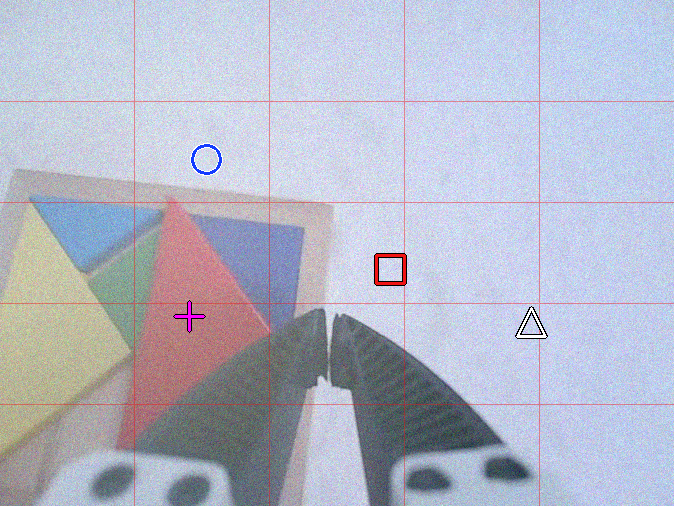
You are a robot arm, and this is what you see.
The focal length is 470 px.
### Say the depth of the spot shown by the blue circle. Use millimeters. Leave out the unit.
189

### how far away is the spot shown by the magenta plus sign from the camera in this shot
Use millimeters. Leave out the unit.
162

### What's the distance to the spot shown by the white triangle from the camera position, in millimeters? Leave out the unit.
176

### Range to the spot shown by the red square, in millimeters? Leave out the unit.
180

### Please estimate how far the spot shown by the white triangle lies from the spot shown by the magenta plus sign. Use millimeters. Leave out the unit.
123

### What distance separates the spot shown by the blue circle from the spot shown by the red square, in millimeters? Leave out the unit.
85

